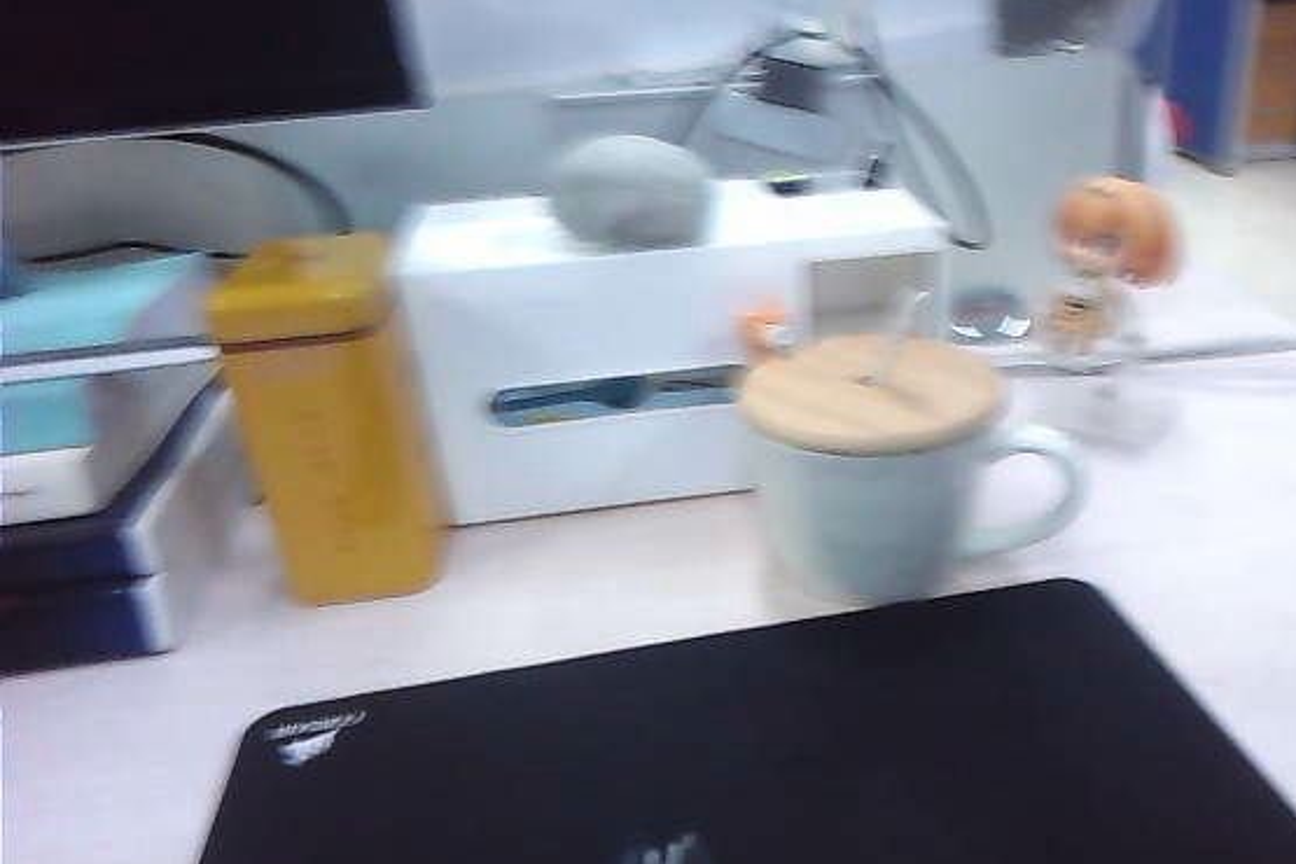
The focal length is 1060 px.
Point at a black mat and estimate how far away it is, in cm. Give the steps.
Pixel: (774, 792)
Edges: (225, 791), (1276, 791)
Apparent size = 1276 - 225 = 1051 px
Physical size ~ 32.8 cm
Depth = focal length * physical size / apparent size = 1060 * 32.8 / 1051 = 33.1 cm
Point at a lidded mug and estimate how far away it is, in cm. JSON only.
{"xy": [881, 468], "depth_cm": 37.9}
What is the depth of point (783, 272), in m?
0.456
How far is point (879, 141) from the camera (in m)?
0.600
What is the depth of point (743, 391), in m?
0.420
